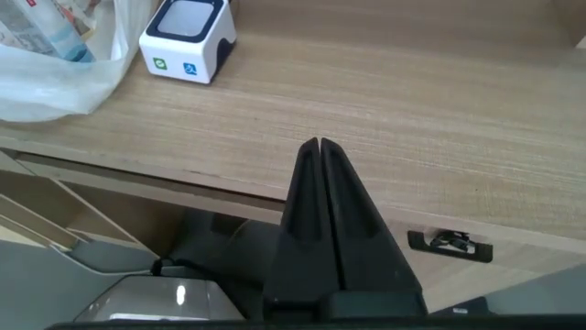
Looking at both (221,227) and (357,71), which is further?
(221,227)

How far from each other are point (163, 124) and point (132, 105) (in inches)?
2.35

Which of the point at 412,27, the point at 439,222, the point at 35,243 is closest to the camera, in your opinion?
the point at 439,222

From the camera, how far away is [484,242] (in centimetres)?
39.0

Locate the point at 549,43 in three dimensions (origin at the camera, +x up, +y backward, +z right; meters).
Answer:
(0.203, -0.505, 0.437)

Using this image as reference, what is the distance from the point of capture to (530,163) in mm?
379

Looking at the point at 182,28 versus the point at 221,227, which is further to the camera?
the point at 221,227

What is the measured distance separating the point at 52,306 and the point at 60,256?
0.165 metres

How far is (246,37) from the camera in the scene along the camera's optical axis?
52.0 cm

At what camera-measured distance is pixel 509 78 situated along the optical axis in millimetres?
455

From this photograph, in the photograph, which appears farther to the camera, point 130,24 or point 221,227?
point 221,227

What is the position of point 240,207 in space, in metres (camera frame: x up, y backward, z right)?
(-0.064, -0.440, -0.075)

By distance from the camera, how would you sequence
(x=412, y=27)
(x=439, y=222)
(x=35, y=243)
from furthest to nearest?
(x=35, y=243) → (x=412, y=27) → (x=439, y=222)

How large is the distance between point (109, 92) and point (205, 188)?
0.643ft

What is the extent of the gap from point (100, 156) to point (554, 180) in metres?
0.570

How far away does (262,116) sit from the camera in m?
0.428

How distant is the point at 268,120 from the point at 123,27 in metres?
0.249

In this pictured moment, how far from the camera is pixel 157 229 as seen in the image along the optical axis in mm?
988

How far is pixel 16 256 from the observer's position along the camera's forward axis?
40.68 inches

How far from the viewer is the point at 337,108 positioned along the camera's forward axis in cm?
42.9

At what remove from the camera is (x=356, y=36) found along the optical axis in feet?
1.695

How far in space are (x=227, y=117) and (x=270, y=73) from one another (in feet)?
0.349

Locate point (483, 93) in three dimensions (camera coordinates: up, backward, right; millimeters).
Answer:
(104, -440, 284)
